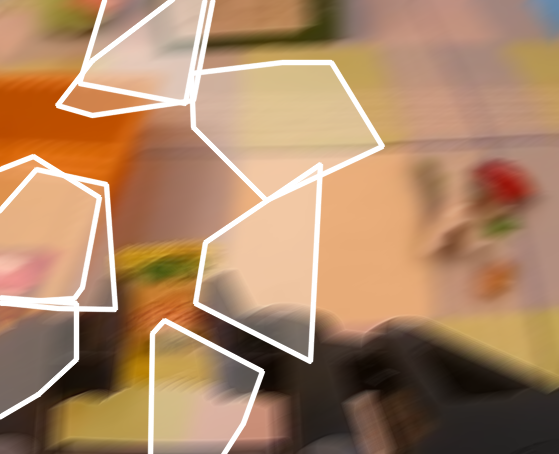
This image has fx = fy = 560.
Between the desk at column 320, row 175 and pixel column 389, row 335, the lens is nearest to pixel column 389, row 335.
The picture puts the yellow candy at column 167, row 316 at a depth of 5.4in.
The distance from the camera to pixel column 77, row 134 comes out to 19.5in.
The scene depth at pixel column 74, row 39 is 26.0in.
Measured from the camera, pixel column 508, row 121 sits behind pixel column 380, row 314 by 5.0in.
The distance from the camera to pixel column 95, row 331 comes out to 3.9in.
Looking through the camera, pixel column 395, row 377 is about 3.4in away.
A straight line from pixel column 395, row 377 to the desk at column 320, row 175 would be 15.2in long.
